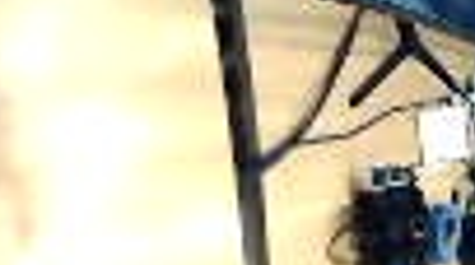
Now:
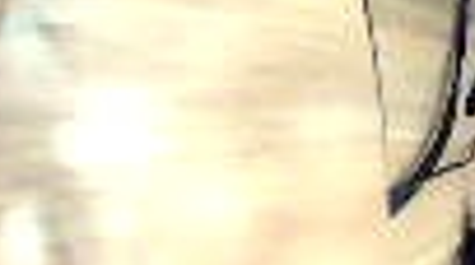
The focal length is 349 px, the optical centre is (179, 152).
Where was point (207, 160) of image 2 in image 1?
[109, 114]
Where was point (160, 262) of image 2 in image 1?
[86, 158]
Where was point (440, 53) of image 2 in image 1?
[324, 58]
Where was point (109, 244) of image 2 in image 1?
[62, 146]
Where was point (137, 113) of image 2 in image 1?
[77, 92]
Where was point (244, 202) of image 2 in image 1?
[129, 135]
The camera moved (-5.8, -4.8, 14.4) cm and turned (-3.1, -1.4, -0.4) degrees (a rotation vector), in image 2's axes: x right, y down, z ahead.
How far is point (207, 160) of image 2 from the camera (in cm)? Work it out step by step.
Same point in image 1: (109, 114)
Lens distortion: small
With the camera's turn undone = (109, 114) rotated by (3.1, 1.4, 0.4) degrees = (118, 95)
Parallax in x = 118 − 207 = -89 px
Pixels from centre = 118 − 179 = -61 px
Depth = (focal length × move right − pixels from centre × move ahead) ÷ parallax = (349 × (-5.8) − (-61) × 14.4) ÷ (-89) = (-2024.2 − (-878.4)) ÷ (-89) = -1145.8 ÷ (-89) = 12.9 cm
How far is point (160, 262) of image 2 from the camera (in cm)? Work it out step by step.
Same point in image 1: (86, 158)
Lens distortion: small
With the camera's turn undone = (86, 158) rotated by (3.1, 1.4, 0.4) degrees = (95, 139)
Parallax in y = 139 − 262 = -123 px
Pixels from centre = 139 − 152 = -13 px
Depth = (focal length × move down − pixels from centre × move ahead) ÷ parallax = (349 × (-4.8) − (-13) × 14.4) ÷ (-123) = (-1675.2 − (-187.2)) ÷ (-123) = -1488 ÷ (-123) = 12.1 cm
